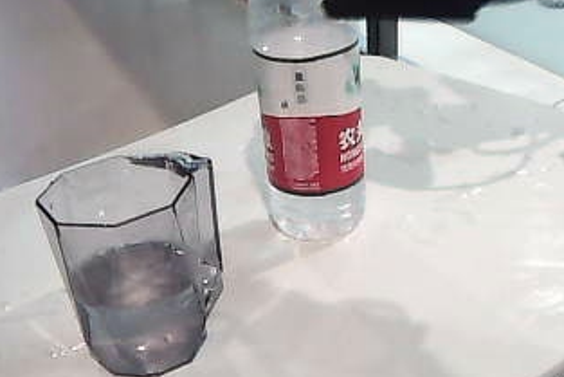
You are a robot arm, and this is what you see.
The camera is 28.6 cm above the table.
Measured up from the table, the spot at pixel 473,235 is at 0.0 cm.
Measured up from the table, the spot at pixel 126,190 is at 9.0 cm.
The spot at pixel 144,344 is 2.4 cm above the table.
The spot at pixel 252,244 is 0.0 cm above the table.
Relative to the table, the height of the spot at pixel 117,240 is 9.2 cm.
